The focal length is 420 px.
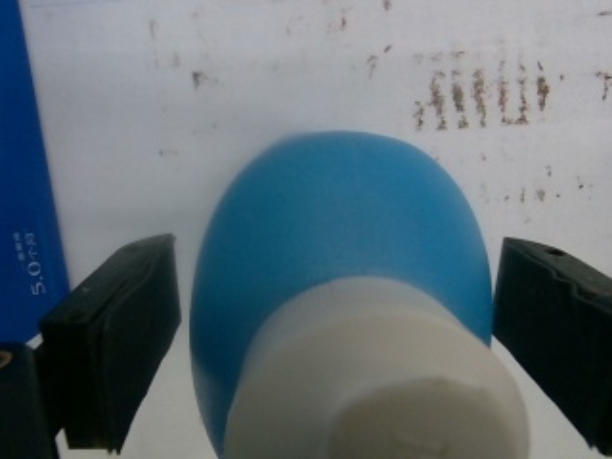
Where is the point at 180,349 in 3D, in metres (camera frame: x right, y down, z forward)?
(-0.073, 0.070, 0.239)

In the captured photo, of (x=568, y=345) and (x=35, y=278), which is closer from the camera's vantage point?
(x=568, y=345)

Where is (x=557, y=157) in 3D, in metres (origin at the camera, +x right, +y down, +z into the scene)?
(0.137, -0.039, 0.230)

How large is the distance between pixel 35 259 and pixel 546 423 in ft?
1.010

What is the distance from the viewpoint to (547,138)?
0.746 feet

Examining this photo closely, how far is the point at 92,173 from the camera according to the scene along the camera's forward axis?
8.59 inches

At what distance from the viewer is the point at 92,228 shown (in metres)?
0.224

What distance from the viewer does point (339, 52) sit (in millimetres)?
213

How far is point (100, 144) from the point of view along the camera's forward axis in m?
0.215

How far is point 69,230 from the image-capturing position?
0.223 metres

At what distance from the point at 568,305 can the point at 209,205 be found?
0.180m

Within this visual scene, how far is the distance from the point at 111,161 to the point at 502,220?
216 millimetres

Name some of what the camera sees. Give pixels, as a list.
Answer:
- blue-and-white bottle [347,316]

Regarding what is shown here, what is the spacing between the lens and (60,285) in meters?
0.219

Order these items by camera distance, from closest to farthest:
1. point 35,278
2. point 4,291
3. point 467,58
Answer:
point 4,291
point 35,278
point 467,58

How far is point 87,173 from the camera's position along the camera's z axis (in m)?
0.218

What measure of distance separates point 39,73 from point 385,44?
17.8 centimetres

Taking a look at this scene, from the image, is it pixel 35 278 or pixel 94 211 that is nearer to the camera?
pixel 35 278
